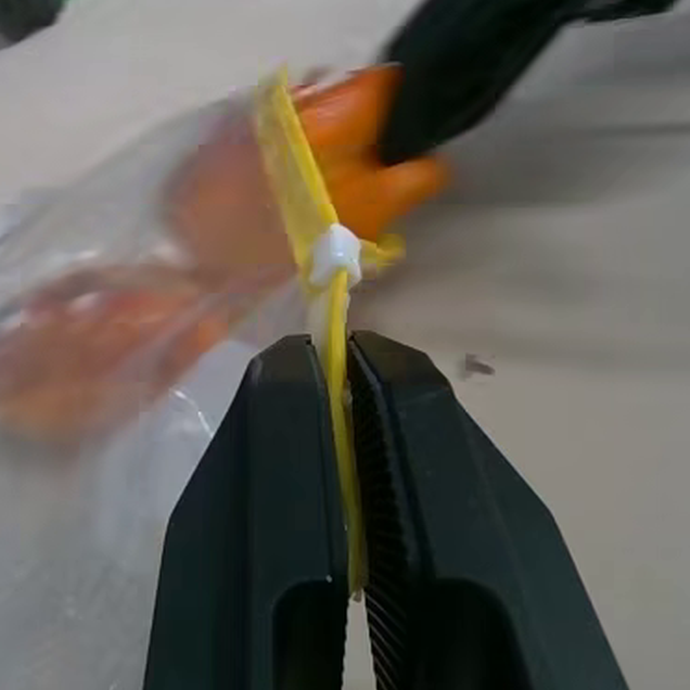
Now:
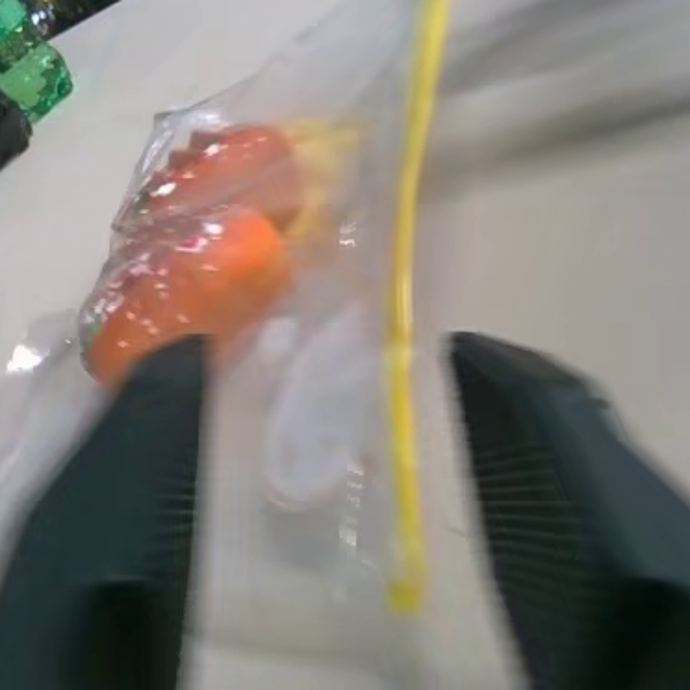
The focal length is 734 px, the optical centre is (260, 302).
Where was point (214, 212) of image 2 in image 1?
moved
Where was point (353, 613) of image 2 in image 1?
hidden
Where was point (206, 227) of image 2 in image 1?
moved
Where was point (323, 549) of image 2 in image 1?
hidden
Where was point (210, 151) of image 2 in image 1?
moved
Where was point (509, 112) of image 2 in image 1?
hidden
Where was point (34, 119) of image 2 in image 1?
out of view
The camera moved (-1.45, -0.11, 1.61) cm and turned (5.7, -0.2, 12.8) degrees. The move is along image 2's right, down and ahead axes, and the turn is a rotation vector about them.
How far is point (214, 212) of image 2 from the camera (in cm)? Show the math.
Match in image 1: it moved, so can't triangulate
Depth ≈ 23.6 cm
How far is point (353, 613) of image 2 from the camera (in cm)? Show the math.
Match in image 1: hidden, so can't triangulate
Depth ≈ 14.8 cm
